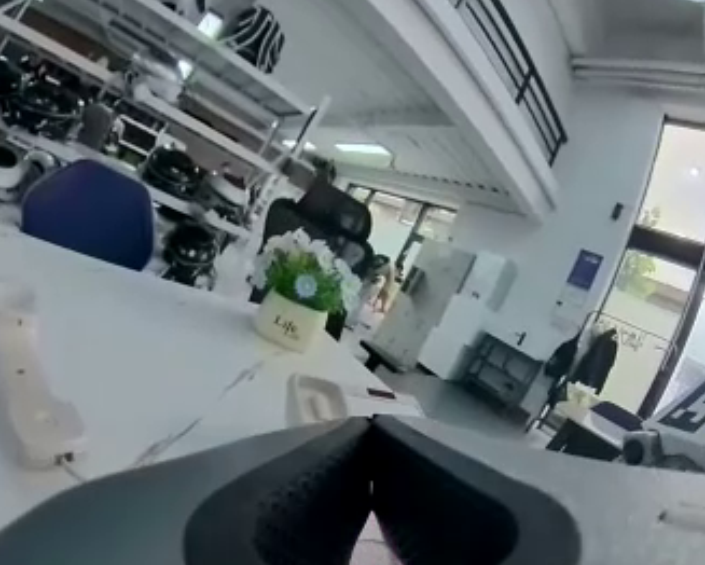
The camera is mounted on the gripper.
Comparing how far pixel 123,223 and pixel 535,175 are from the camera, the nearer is pixel 123,223.
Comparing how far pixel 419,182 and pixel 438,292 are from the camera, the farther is pixel 419,182.
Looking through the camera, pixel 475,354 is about 12.3 feet away.
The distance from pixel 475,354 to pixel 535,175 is 7.3 feet.
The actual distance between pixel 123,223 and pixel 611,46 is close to 19.8 feet.
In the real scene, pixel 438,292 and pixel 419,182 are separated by 6.3 feet, point to point.
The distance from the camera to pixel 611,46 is 10.6 feet.
